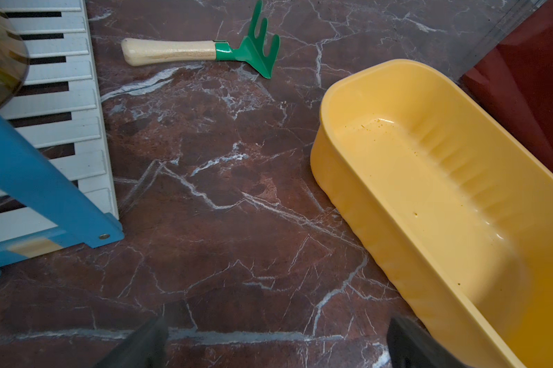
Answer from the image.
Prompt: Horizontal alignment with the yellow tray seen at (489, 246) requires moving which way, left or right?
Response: Right

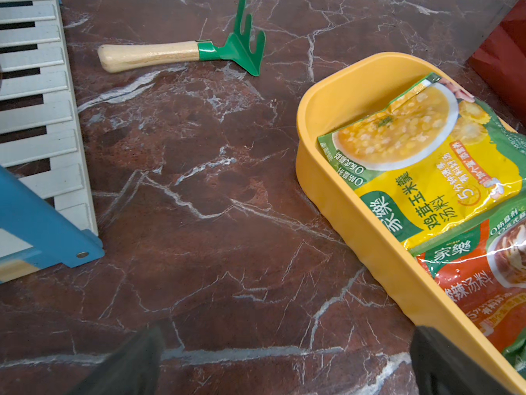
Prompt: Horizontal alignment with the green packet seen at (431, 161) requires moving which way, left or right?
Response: Right

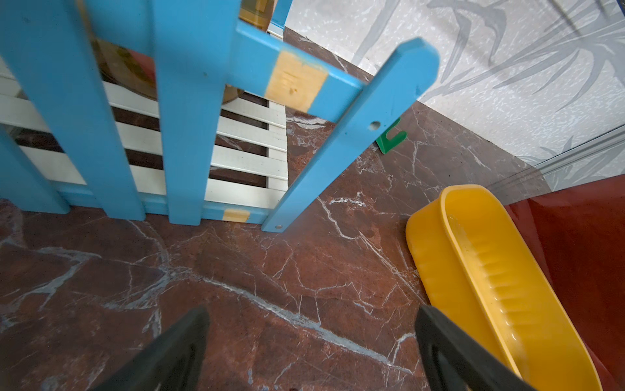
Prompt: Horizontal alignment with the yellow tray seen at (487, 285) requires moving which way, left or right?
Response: Right

